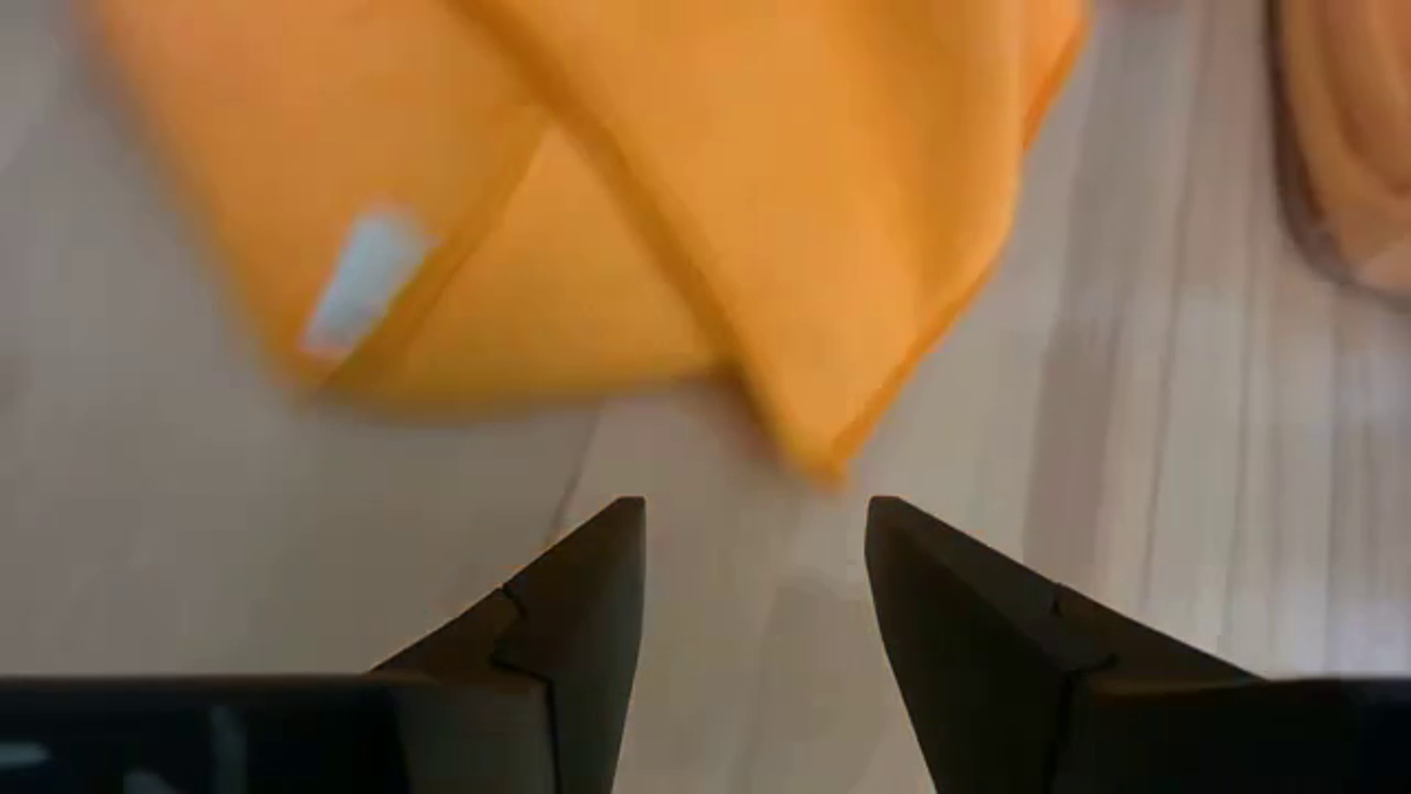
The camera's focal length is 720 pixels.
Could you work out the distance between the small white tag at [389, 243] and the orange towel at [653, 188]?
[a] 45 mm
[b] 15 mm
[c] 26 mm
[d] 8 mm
a
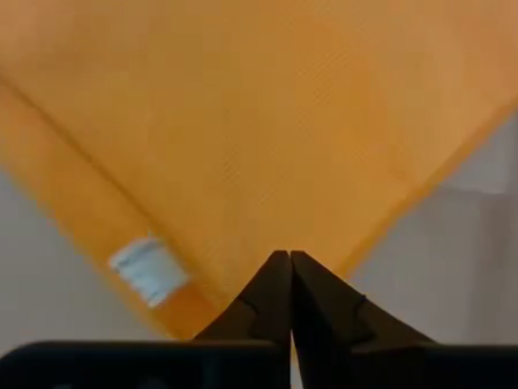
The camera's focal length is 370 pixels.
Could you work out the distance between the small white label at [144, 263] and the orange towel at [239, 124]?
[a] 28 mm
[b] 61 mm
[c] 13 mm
b
